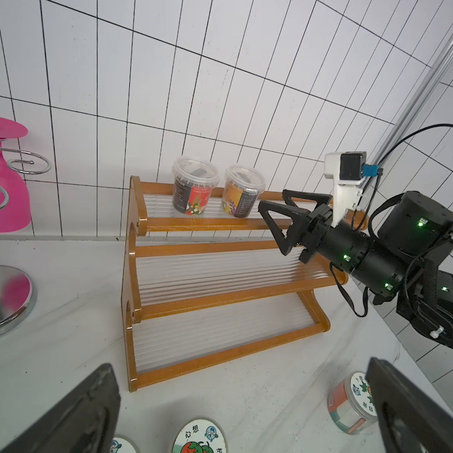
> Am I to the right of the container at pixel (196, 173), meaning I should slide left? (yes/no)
Yes.
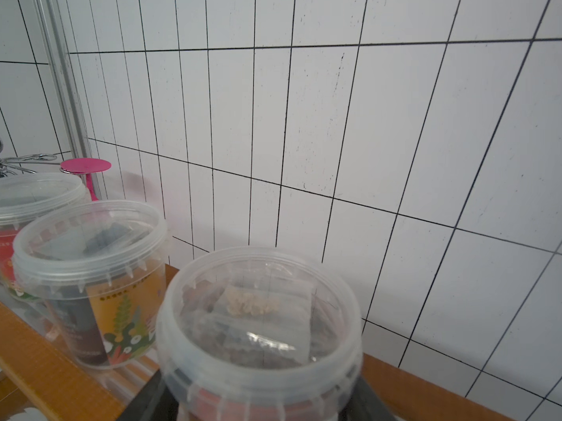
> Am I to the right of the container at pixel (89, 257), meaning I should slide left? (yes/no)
Yes.
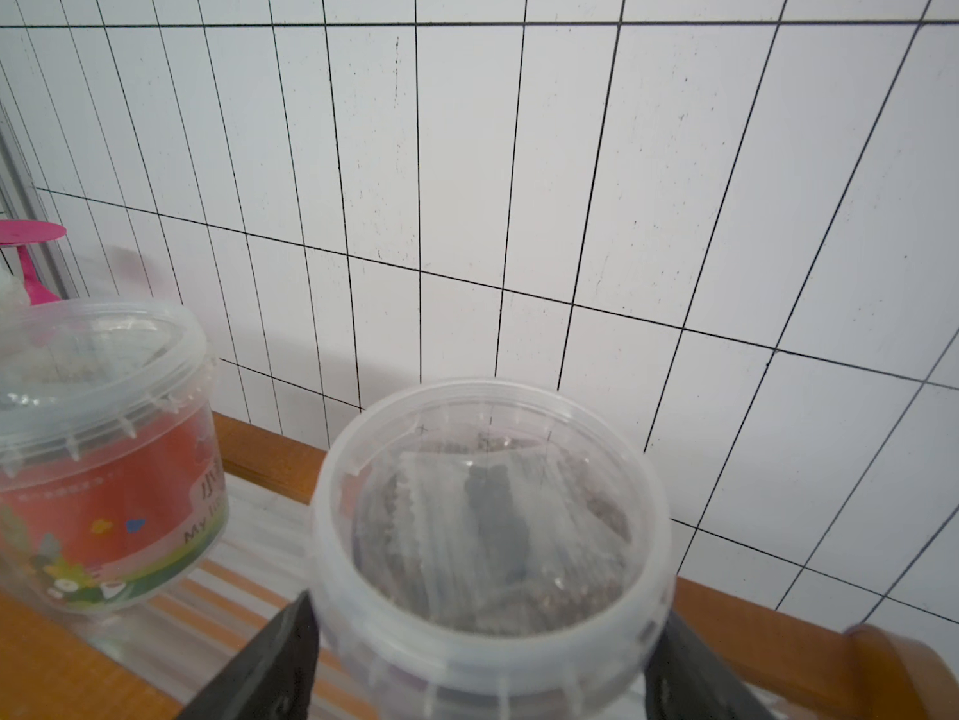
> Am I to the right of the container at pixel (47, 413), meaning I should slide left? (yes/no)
Yes.
